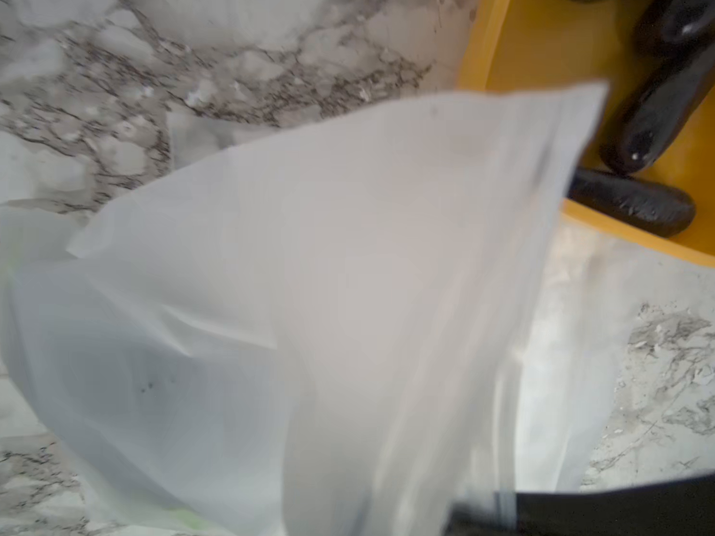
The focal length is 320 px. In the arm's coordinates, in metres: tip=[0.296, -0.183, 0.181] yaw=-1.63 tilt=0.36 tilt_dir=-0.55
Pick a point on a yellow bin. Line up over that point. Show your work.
Yellow bin: pixel (546, 40)
Going straight down, the gripper lands at: (297, 309)
Gap right in the picture ~ 0.195 m
Gap up in the picture ~ 0.196 m
Picture right, in the arm's axes = (cos(yaw), sin(yaw)) = (cos(-1.63), sin(-1.63)) = (-0.059, -0.998)
Picture up, in the arm's axes = (-sin(yaw), cos(yaw)) = (0.998, -0.059)
Move = gap right * picture right + gap up * picture up = 0.195 * (-0.059, -0.998) + 0.196 * (0.998, -0.059) = (0.184, -0.206) m
New position = tip + move = (0.296, -0.183) + (0.184, -0.206) = (0.480, -0.389) m
Length of the move = sqrt(0.184**2 + (-0.206)**2) = 0.276 m
Already lined up (within 0.02 m)? 0.276 >= 0.02, so no
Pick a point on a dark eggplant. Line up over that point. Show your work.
Dark eggplant: pixel (652, 116)
Going straight down, the gripper lands at: (297, 309)
Gap right in the picture ~ 0.256 m
Gap up in the picture ~ 0.136 m
Picture right, in the arm's axes = (cos(yaw), sin(yaw)) = (cos(-1.63), sin(-1.63)) = (-0.059, -0.998)
Picture up, in the arm's axes = (-sin(yaw), cos(yaw)) = (0.998, -0.059)
Move = gap right * picture right + gap up * picture up = 0.256 * (-0.059, -0.998) + 0.136 * (0.998, -0.059) = (0.121, -0.264) m
New position = tip + move = (0.296, -0.183) + (0.121, -0.264) = (0.417, -0.447) m
Length of the move = sqrt(0.121**2 + (-0.264)**2) = 0.290 m
Already lined up (within 0.02 m)? 0.290 >= 0.02, so no
